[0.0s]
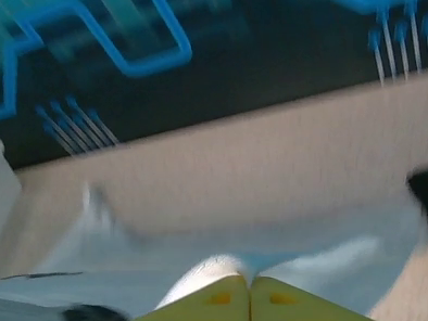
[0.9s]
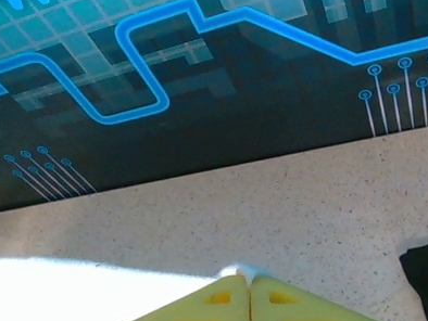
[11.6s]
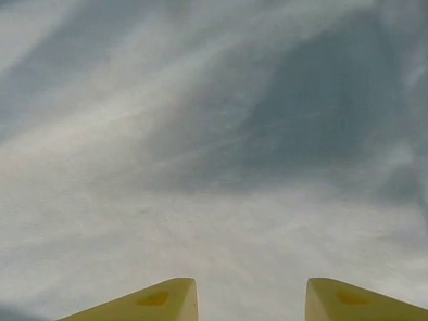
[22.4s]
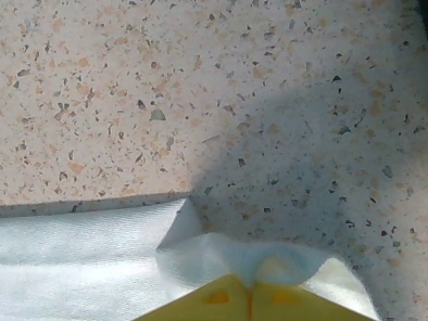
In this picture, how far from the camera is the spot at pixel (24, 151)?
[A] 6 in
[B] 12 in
[A]
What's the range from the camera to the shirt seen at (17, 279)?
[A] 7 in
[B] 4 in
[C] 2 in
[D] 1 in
[A]
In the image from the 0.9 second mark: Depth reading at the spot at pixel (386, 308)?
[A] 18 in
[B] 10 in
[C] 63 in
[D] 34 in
[A]
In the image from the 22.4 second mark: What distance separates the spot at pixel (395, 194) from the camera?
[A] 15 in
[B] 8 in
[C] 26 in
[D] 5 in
[D]
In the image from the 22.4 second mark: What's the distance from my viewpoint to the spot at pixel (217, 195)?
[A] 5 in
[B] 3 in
[A]
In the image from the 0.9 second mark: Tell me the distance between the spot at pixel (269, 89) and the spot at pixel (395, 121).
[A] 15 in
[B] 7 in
[B]
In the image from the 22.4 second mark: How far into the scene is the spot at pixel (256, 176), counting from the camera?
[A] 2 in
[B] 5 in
[B]
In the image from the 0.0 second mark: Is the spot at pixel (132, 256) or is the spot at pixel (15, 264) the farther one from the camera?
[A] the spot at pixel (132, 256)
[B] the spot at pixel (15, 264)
[B]
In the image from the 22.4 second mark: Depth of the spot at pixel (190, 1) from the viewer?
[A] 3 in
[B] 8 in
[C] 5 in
[C]
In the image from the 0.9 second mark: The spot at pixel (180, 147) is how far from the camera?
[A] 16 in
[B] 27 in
[B]
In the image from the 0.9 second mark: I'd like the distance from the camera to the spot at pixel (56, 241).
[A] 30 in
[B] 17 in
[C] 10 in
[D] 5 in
[A]
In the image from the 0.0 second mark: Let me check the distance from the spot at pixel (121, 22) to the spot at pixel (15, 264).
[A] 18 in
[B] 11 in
[A]
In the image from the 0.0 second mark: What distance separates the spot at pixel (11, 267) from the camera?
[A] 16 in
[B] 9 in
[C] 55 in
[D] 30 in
[D]
